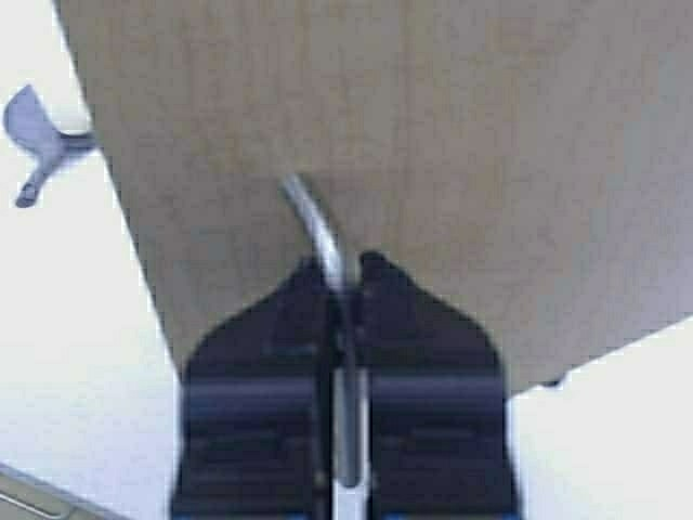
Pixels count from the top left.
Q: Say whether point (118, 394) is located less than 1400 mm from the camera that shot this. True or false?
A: true
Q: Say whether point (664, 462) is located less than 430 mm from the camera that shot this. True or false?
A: false
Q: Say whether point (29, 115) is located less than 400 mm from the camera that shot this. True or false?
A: false
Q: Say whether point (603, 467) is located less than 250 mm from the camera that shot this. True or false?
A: false
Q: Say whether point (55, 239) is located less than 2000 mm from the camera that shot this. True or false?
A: true
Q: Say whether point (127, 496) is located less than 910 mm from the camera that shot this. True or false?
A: true
